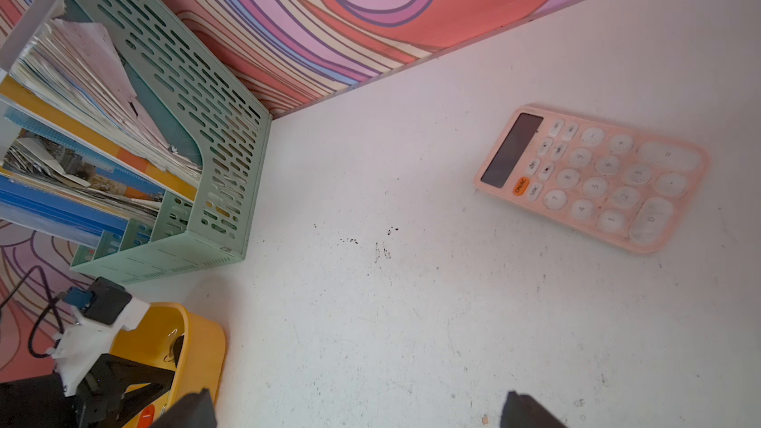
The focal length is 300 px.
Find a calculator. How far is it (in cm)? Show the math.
Pixel: (608, 178)
Edge pixels: (571, 226), (610, 123)
Size in pixels = sqrt((610 - 571)^2 + (226 - 123)^2) = 110 px
True size ≈ 8.9 cm
Depth = focal length * true size / size in pixels = 300 * 8.9 / 110 = 24.3 cm
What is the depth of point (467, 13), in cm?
37.7
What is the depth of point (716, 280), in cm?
19.8
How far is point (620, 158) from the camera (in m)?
0.24
